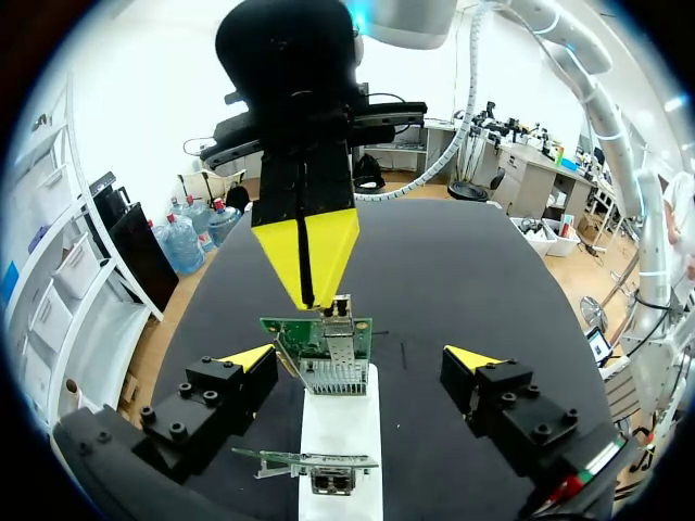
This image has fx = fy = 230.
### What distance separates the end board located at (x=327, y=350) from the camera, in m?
~0.141 m.

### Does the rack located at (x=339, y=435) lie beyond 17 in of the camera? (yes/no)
No.

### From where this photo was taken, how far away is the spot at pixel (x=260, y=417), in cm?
~19.6 cm.

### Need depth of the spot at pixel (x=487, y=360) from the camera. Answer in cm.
~8.1 cm.

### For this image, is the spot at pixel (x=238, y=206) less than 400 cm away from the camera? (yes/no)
Yes.

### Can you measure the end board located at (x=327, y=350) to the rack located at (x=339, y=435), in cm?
~12.1 cm.

